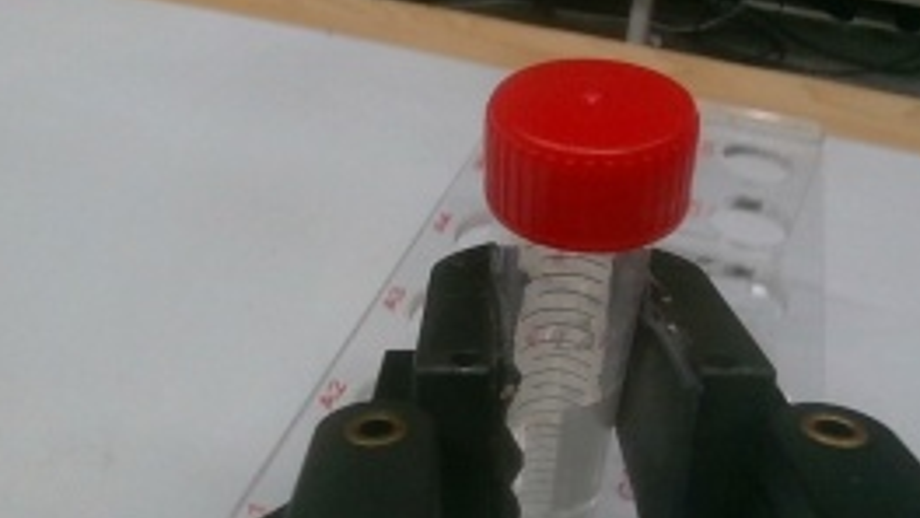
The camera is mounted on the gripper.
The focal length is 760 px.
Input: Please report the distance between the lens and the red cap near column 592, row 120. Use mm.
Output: It's about 59 millimeters away.
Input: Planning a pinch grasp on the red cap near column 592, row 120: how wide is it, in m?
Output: Approximately 0.016 meters.
